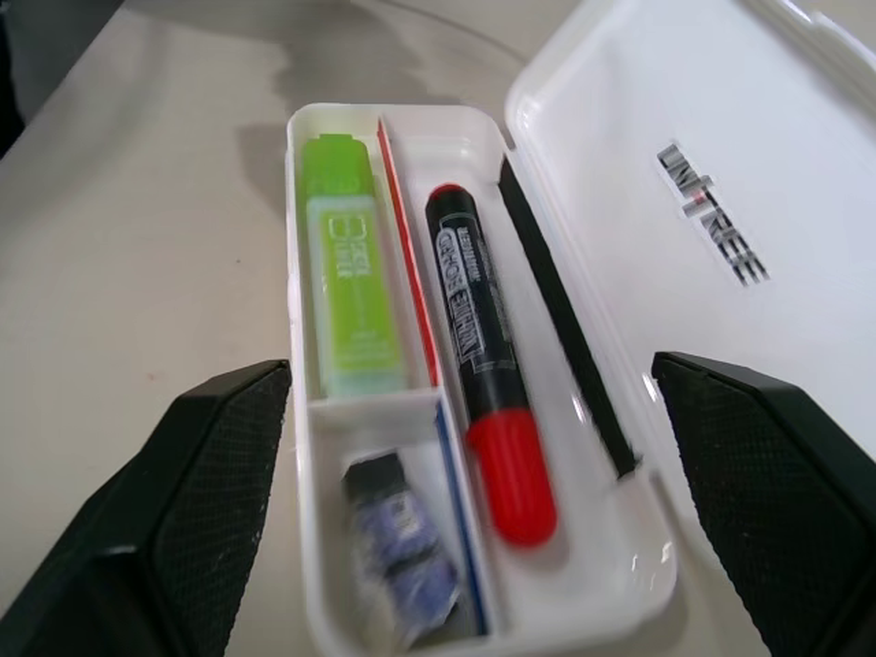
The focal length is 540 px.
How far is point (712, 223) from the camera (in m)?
0.15
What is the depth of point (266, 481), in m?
0.09
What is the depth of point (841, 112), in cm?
12.7
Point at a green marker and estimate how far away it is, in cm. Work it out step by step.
Location: (357, 336)
Endpoints: (311, 268), (382, 260)
Apparent span = √((382 − 311)² + (268 − 260)²) = 71 px
True span ≈ 2.2 cm
Distance = focal length × true span / apparent span = 540 × 2.2 / 71 = 16.7 cm
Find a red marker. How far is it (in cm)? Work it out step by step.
Location: (503, 431)
Endpoints: (460, 373), (515, 358)
Apparent span = √((515 − 460)² + (373 − 358)²) = 57 px
True span ≈ 1.7 cm
Distance = focal length × true span / apparent span = 540 × 1.7 / 57 = 16.1 cm
